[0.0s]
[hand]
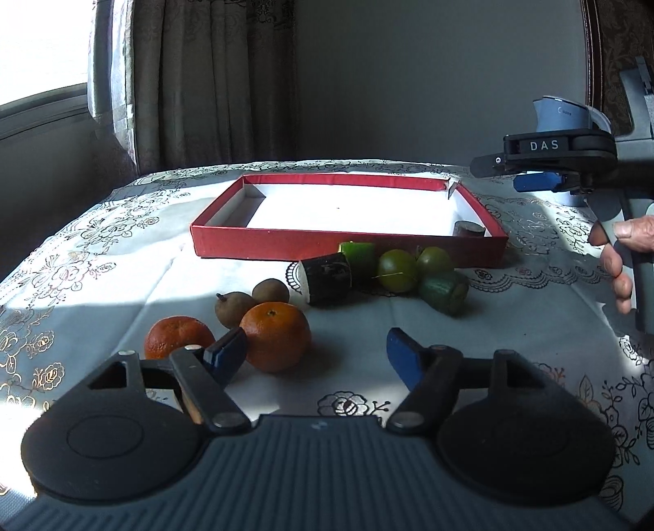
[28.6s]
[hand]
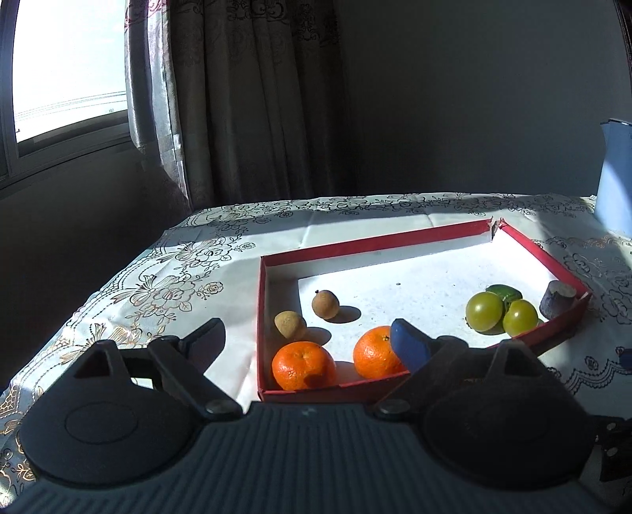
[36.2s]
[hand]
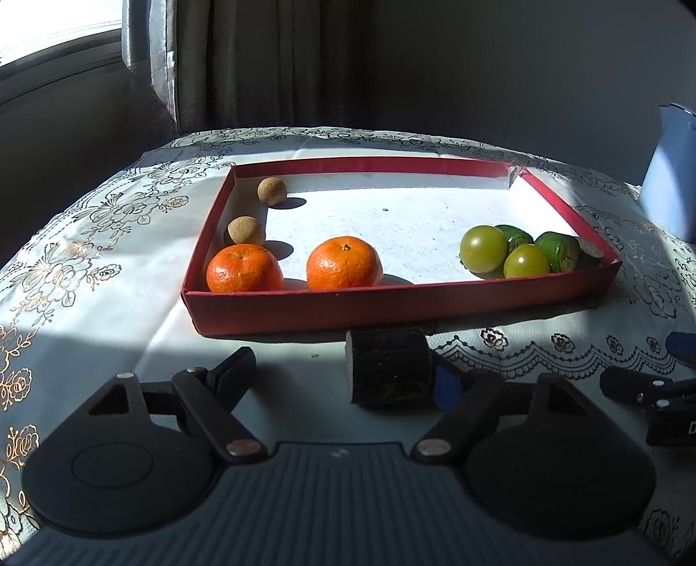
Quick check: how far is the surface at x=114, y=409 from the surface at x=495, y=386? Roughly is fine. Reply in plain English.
The surface at x=495, y=386 lies at a distance from the surface at x=114, y=409 of about 12 centimetres.
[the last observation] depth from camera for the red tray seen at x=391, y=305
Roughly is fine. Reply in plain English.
Along the camera's viewing axis, the red tray seen at x=391, y=305 is 16 centimetres out.
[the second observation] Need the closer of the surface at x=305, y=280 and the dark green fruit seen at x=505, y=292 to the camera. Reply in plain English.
Out of the surface at x=305, y=280 and the dark green fruit seen at x=505, y=292, closest to the camera is the dark green fruit seen at x=505, y=292.
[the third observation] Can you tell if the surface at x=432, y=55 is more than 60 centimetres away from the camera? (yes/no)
Yes.
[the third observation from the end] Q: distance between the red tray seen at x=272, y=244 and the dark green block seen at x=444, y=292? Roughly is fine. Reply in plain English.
The dark green block seen at x=444, y=292 lies at a distance from the red tray seen at x=272, y=244 of about 15 centimetres.
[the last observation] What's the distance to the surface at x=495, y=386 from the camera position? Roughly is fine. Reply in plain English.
In camera coordinates, the surface at x=495, y=386 has a depth of 9 centimetres.
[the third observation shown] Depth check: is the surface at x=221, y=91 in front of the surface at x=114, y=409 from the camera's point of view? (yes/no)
No.
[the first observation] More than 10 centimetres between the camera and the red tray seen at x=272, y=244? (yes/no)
Yes.
